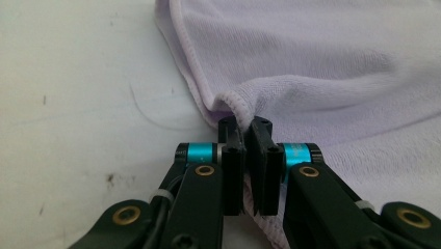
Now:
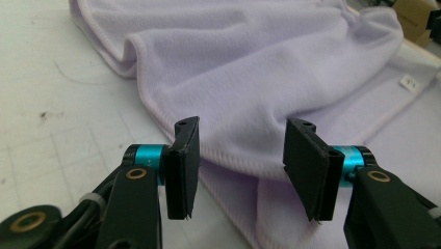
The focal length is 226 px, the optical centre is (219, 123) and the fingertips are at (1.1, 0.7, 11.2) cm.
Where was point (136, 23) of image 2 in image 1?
[239, 40]
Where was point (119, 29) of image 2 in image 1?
[214, 44]
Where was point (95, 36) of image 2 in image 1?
[181, 50]
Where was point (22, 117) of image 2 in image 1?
[86, 179]
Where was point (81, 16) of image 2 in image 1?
[170, 18]
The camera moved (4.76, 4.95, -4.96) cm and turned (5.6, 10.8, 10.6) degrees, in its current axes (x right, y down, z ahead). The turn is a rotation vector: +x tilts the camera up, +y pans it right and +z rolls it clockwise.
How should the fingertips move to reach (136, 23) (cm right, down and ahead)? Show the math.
Match in image 1: (239, 40)
Lens distortion: small
Corrected for the turn = (239, 40) rotated by (-5.6, -10.8, -10.6) degrees = (183, 65)
Parallax in x = 183 - 136 = 47 px
Pixels from centre = 183 - 219 = -36 px
Depth = (focal length * move right - pixels from centre * move ahead) / parallax = (226 * 4.76 - (-36) * (-4.96)) / 47 = (1075.76 - 178.56) / 47 = 897.2 / 47 = 19.1 cm
Right of the camera = (x - centre x) * depth / focal length = (136 - 219) * 19.1 / 226 = -7.0 cm
Down from the camera = (y - centre y) * depth / focal length = (23 - 123) * 19.1 / 226 = -8.5 cm
Offset = (right, down, depth) - fingertips = (-7.0, -8.5, 19.1) - (1.1, 0.7, 11.2) = (-8.1, -9.2, 7.9) cm
Is that point where the fingertips would close? no
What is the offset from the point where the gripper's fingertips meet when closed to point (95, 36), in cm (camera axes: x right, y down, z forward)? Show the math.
Match in image 1: (181, 50)
Lens distortion: small
Corrected for the turn = (181, 50) rotated by (-5.6, -10.8, -10.6) degrees = (126, 83)
Parallax in y = 83 - 36 = 47 px
Pixels from centre = 83 - 123 = -40 px
Depth = (focal length * move down - pixels from centre * move ahead) / parallax = (226 * 4.95 - (-40) * (-4.96)) / 47 = (1118.7 - 198.4) / 47 = 920.3 / 47 = 19.6 cm
Right of the camera: about -10.9 cm
Down from the camera: about -7.6 cm
Offset = (right, down, depth) - fingertips = (-10.9, -7.6, 19.6) - (1.1, 0.7, 11.2) = (-12.0, -8.3, 8.4) cm
Is that point where the fingertips would close? no
